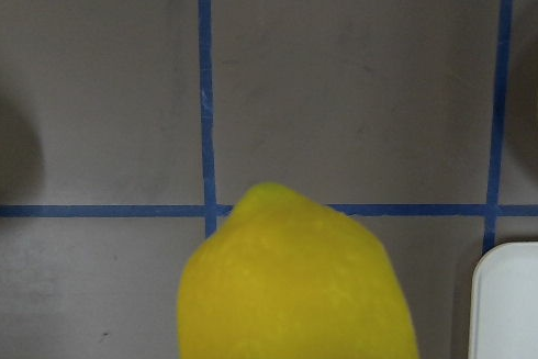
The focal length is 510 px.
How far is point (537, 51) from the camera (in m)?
0.408
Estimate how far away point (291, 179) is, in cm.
42.5
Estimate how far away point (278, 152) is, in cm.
42.1
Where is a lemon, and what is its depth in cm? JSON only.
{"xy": [303, 328], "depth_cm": 12.2}
